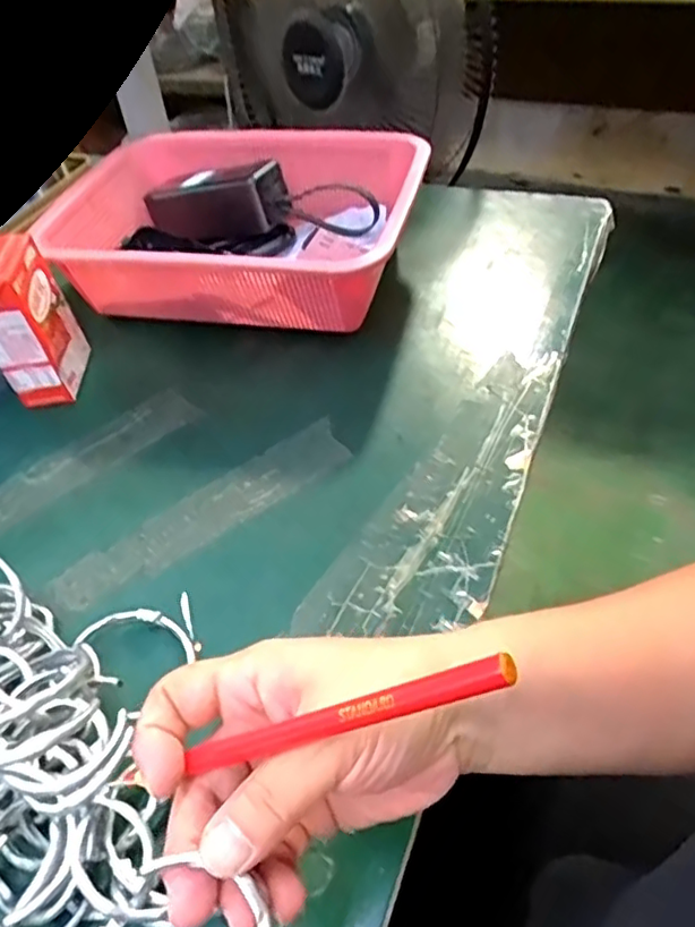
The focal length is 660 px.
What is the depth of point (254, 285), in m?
0.529
